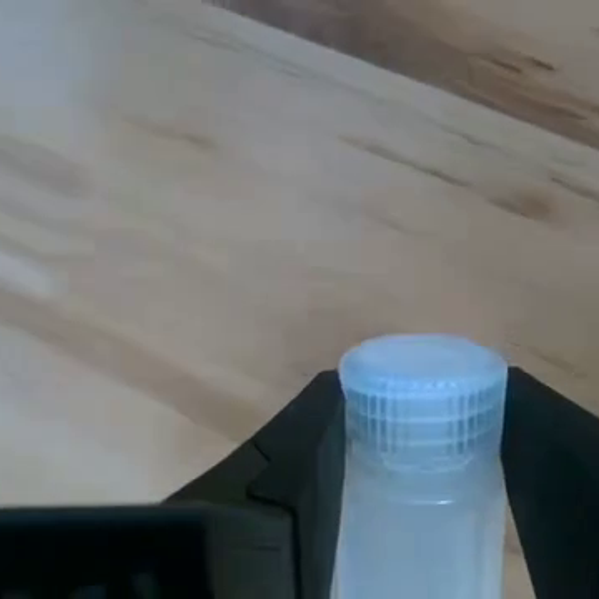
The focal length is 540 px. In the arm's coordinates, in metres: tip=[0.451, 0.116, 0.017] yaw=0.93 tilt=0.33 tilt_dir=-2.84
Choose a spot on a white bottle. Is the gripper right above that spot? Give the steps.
White bottle: at (421, 441)
Where the gripper would land: (422, 392)
Gap right in the picture ≈ 0.003 m
Gap up in the picture ≈ -0.005 m
Picture right, in the arm's axes = (cos(yaw), sin(yaw)) = (cos(0.93), sin(0.93)) = (0.598, 0.802)
Picture up, in the arm's axes = (-sin(yaw), cos(yaw)) = (-0.802, 0.598)
Move = gap right × picture right + gap up × picture up = 0.003 × (0.598, 0.802) + (-0.005) × (-0.802, 0.598) = (0.006, -0.001) m
Target = tip + move = (0.451, 0.116) + (0.006, -0.001) = (0.457, 0.115) m
Length of the move = √(0.006² + (-0.001)²) = 0.006 m
Lined up (within 0.02 m)? 0.006 < 0.02, so yes
